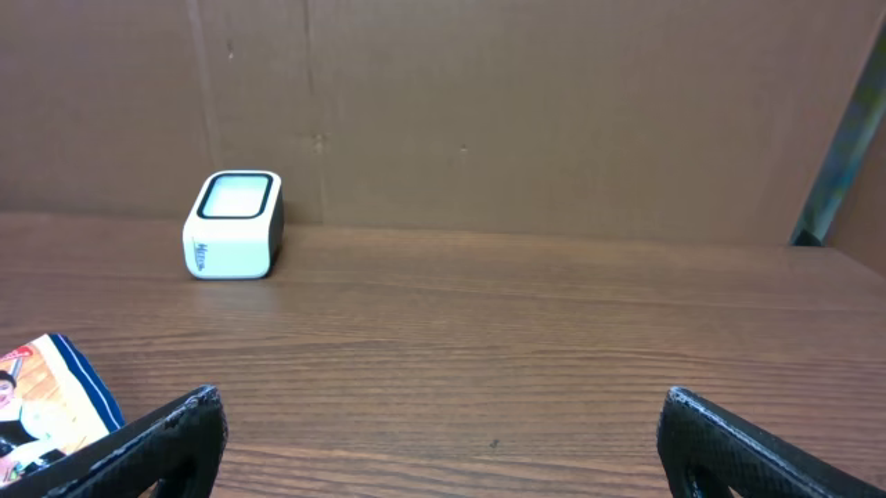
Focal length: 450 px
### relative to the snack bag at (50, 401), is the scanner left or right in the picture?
Right.

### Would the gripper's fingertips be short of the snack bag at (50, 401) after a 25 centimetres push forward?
No.

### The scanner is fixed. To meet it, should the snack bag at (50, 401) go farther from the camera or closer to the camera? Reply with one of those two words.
Farther.

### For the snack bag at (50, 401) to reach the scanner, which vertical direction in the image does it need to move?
Up.

